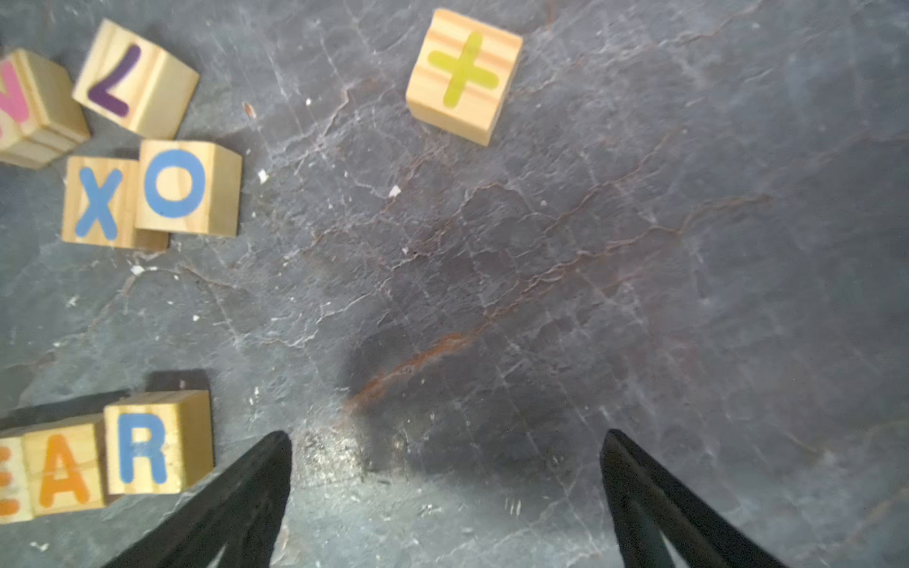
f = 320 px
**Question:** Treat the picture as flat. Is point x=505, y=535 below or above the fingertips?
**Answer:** Below

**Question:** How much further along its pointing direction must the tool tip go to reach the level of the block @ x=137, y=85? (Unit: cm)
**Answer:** 7cm

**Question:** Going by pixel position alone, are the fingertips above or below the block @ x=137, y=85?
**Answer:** Below

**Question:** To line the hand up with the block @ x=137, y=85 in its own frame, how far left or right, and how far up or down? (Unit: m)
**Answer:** Left 0.11m and up 0.09m

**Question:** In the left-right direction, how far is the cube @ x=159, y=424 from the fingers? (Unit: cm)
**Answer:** Left 10cm

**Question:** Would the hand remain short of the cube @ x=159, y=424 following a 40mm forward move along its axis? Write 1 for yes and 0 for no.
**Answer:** 0

